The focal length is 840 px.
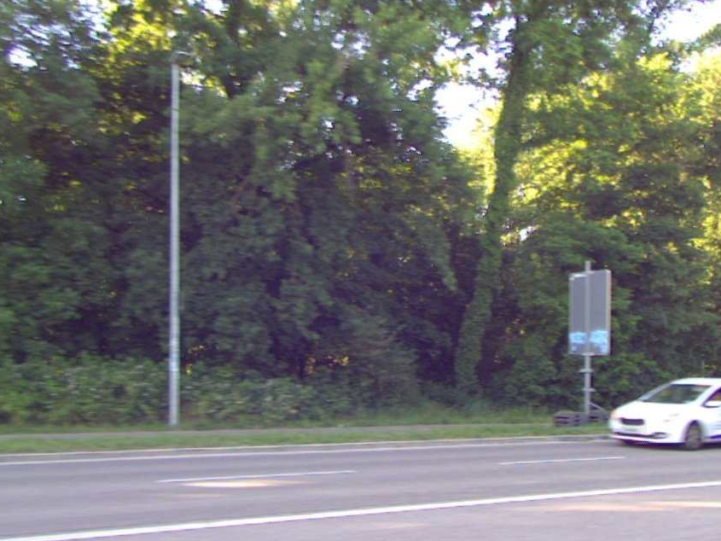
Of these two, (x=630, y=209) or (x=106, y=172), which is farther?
(x=630, y=209)

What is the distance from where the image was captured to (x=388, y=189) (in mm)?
27978

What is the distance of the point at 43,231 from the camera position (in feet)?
70.0

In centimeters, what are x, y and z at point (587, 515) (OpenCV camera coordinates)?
(233, 242, 854)

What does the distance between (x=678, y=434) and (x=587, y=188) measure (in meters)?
12.4

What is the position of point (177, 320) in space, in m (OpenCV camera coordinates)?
(-4.82, 1.27, 21.85)

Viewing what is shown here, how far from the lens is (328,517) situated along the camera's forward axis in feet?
26.7

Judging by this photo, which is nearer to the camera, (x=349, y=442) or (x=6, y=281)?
(x=349, y=442)

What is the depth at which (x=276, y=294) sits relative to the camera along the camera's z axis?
23649mm

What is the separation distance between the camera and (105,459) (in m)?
12.9

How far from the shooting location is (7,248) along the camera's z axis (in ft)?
66.4

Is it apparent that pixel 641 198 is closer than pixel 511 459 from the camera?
No

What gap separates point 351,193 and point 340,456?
1536 cm

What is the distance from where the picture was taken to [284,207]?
2305 cm

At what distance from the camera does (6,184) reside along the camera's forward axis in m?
19.4

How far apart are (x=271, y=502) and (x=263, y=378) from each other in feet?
44.8

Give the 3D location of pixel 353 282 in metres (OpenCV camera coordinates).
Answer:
(-0.26, 0.38, 26.65)

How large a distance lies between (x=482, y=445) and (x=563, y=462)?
2936 mm

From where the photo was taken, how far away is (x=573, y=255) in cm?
2691

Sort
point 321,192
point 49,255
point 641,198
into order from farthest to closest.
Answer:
1. point 641,198
2. point 321,192
3. point 49,255

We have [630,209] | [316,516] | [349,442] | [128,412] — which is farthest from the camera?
[630,209]

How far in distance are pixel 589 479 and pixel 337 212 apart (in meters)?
12.8

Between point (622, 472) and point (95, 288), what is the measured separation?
14.3 meters
